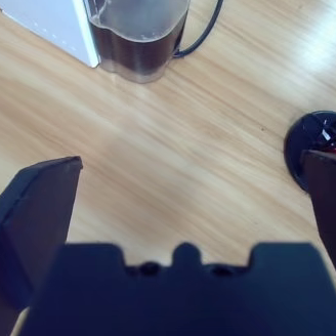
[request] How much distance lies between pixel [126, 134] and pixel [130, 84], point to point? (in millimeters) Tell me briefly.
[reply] About 61 millimeters, straight-line.
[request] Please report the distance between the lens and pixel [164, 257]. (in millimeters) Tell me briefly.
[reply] Roughly 306 millimeters.
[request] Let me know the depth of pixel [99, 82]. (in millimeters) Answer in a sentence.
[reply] The depth is 347 millimeters.
